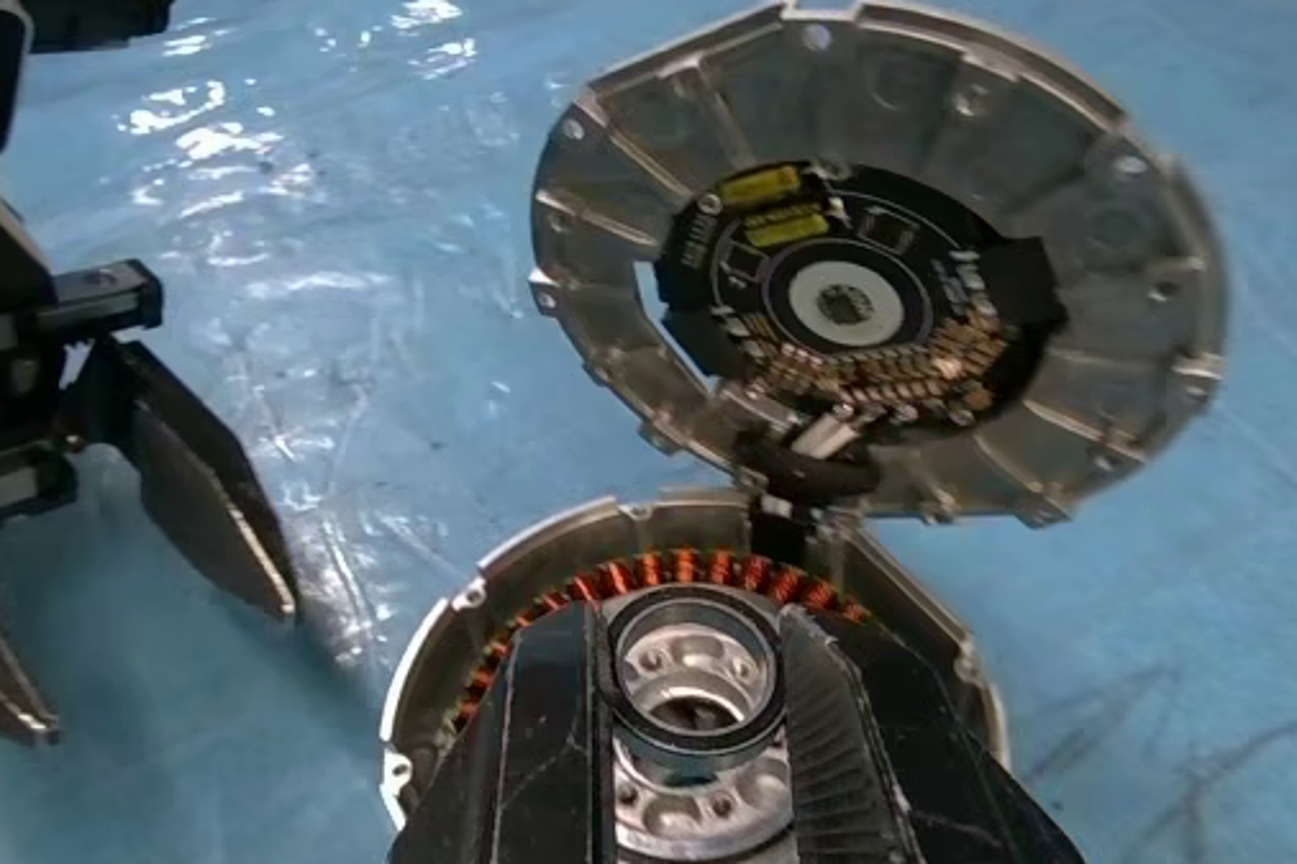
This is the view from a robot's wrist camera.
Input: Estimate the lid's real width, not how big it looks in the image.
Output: 8.6 centimetres.
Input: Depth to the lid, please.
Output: 13.2 centimetres.
